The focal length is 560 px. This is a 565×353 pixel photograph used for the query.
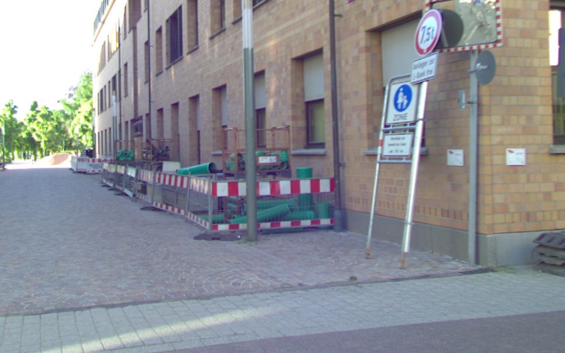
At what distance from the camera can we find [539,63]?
8.06 metres

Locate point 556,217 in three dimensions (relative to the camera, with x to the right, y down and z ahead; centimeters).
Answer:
(352, 50, 821)

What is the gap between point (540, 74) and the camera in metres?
8.04

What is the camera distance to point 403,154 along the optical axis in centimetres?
798

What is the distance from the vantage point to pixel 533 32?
7.92m

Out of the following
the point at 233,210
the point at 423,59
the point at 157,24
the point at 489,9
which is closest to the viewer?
the point at 489,9

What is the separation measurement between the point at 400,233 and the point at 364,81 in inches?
103

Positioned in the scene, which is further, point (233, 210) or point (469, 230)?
point (233, 210)

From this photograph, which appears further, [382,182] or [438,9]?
[382,182]

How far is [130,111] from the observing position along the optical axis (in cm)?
3340

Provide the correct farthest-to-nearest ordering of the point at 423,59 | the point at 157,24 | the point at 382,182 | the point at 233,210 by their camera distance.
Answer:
the point at 157,24
the point at 233,210
the point at 382,182
the point at 423,59

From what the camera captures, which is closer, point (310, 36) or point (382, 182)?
point (382, 182)

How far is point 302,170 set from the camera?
11.1 m

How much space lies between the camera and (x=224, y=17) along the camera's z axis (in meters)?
16.6

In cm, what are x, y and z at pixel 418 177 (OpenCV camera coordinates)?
(170, 0, 769)

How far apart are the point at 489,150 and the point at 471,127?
385mm

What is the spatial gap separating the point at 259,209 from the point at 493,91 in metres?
4.04

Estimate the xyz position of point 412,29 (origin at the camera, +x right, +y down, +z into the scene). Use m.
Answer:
(2.05, -2.32, 9.44)

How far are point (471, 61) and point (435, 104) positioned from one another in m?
0.78

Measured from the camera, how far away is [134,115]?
3250 centimetres

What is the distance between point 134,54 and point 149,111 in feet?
19.8

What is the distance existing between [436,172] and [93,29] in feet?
173

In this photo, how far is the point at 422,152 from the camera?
7673mm
